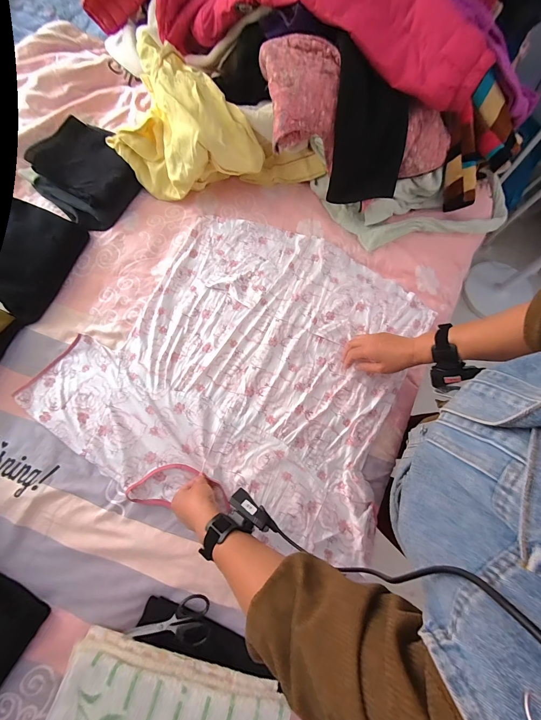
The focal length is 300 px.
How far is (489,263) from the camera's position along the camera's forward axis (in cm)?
152.0

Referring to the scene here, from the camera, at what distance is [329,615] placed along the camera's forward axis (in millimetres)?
278

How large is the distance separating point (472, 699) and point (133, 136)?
934 millimetres

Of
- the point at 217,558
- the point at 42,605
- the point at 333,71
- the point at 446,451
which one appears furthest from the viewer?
the point at 333,71

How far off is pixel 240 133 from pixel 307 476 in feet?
2.363

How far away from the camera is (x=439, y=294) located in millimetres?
695

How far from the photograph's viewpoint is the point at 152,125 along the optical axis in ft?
2.170

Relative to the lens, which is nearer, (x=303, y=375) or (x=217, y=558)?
(x=217, y=558)

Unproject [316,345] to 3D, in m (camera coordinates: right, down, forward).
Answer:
(0.098, -0.030, 0.641)

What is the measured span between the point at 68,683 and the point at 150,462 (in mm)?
296

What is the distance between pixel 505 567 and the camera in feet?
0.640

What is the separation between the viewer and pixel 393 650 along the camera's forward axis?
0.214 m

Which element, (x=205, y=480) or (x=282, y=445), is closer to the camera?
(x=205, y=480)

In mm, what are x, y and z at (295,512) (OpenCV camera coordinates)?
(45, 277, 547)

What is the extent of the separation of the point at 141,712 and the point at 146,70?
1165 millimetres

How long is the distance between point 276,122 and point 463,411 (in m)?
0.567

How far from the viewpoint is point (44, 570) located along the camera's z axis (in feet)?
1.659

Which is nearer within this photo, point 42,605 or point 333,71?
point 42,605

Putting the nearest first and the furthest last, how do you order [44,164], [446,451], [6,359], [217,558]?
[446,451] < [217,558] < [6,359] < [44,164]

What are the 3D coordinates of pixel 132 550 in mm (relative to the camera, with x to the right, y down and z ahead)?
(-235, 327, 516)

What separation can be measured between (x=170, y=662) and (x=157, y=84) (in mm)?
1029

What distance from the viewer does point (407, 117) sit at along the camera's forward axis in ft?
1.904

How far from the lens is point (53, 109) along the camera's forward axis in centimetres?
76.8
